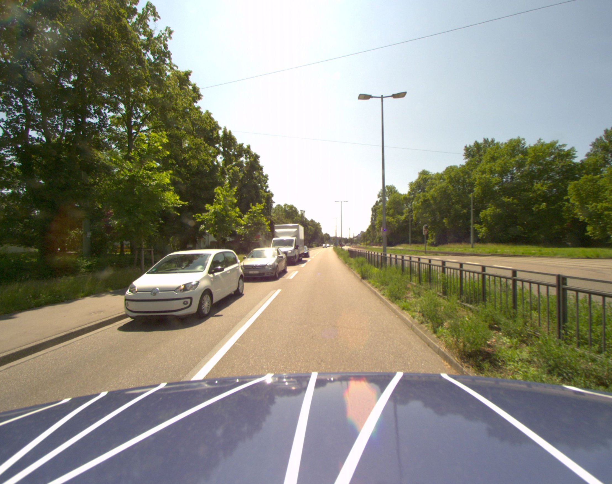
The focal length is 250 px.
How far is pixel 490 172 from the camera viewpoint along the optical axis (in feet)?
181

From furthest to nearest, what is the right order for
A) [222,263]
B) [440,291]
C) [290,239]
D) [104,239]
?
[290,239]
[104,239]
[222,263]
[440,291]

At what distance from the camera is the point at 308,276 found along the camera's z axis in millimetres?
12880

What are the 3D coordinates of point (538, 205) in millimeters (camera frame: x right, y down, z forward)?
(43086, -6739, 45212)

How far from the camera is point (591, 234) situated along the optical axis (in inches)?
1440

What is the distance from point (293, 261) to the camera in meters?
18.7

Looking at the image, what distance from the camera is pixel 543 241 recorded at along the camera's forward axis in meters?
51.3

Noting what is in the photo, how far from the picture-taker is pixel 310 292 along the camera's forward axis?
8593mm

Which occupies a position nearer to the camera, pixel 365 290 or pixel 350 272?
pixel 365 290

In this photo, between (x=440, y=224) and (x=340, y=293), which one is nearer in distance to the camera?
(x=340, y=293)

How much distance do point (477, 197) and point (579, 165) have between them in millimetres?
19622

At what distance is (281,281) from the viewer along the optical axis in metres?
11.5

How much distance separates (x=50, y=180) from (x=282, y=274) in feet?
35.1

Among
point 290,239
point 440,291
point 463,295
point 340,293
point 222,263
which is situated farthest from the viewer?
point 290,239

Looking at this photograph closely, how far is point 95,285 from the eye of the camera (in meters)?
8.43

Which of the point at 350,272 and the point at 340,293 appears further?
the point at 350,272

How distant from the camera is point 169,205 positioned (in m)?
10.7

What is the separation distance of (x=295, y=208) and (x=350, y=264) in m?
50.2

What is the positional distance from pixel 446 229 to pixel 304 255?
51.9 m

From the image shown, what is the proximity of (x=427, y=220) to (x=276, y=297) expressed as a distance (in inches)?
2592

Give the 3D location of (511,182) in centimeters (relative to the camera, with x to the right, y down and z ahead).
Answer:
(4260, -1223, 5093)

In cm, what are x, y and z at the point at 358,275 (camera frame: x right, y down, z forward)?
(243, 154, 1154)

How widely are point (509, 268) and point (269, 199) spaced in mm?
31814
